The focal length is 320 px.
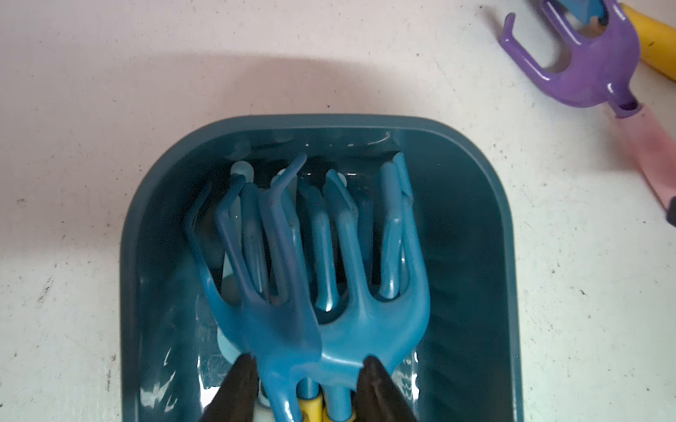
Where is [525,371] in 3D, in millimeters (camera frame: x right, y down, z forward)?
(127, 102, 244)

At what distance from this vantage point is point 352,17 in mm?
198

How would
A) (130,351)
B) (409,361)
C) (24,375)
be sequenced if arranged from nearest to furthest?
(130,351), (24,375), (409,361)

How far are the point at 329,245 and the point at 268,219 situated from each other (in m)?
0.031

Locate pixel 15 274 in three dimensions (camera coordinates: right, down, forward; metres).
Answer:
(-0.163, 0.030, 0.148)

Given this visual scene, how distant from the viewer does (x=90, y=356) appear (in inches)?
6.31

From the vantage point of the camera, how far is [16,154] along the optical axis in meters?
0.147

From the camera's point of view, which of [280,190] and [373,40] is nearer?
[280,190]

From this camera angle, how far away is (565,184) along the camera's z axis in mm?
250

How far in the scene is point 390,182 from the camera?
0.160 m

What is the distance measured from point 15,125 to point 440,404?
276mm

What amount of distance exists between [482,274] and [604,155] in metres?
0.166

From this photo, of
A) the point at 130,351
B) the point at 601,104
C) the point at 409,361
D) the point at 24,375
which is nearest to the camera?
the point at 130,351

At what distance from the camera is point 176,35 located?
0.168 meters

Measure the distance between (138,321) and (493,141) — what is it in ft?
0.753

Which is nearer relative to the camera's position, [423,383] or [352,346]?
[352,346]

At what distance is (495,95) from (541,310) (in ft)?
0.473

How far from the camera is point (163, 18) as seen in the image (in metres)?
0.165

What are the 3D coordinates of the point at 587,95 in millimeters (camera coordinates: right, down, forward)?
(169, -76, 237)

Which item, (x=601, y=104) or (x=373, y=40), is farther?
(x=601, y=104)

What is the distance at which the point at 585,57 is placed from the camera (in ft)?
0.765

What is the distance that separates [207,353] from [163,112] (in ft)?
0.419

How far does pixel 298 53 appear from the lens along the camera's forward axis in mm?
188
